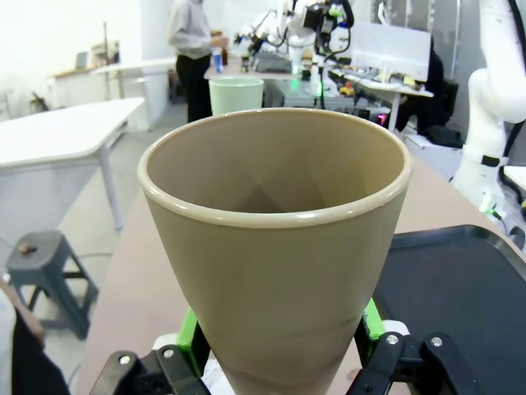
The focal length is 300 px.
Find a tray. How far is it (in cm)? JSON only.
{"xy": [454, 281], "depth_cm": 30.1}
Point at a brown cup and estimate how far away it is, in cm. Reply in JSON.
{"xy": [274, 203], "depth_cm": 13.3}
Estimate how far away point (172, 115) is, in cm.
384.3
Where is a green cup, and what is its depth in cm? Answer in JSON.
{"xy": [233, 94], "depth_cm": 42.9}
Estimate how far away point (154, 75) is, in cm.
333.5
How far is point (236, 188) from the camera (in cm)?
12.6
